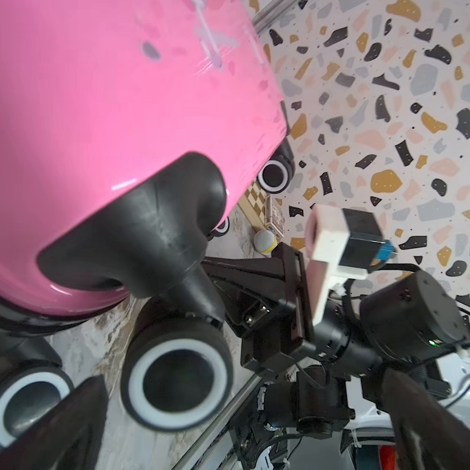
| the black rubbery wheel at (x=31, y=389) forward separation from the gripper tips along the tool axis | 0.067 m |
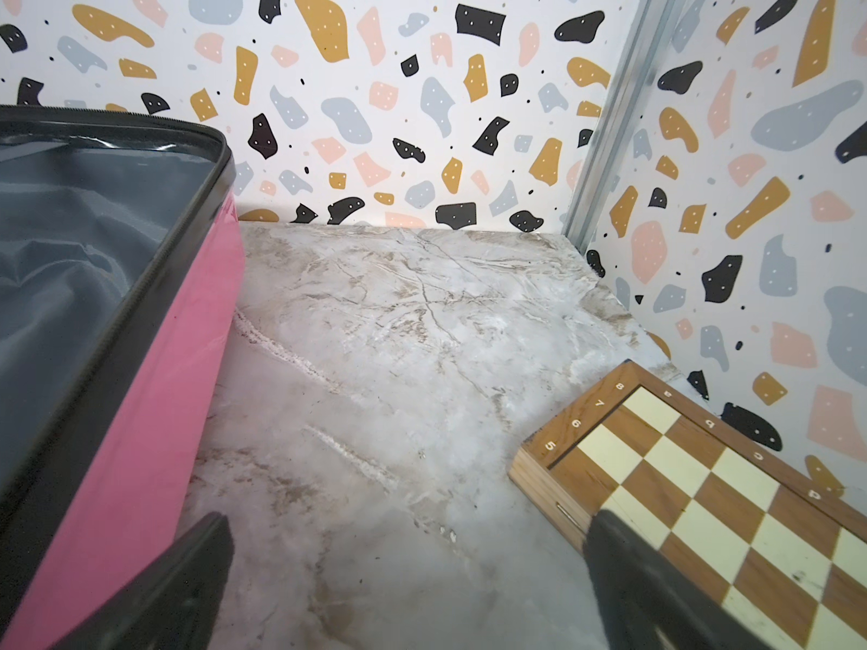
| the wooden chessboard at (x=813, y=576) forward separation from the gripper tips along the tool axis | 0.036 m |
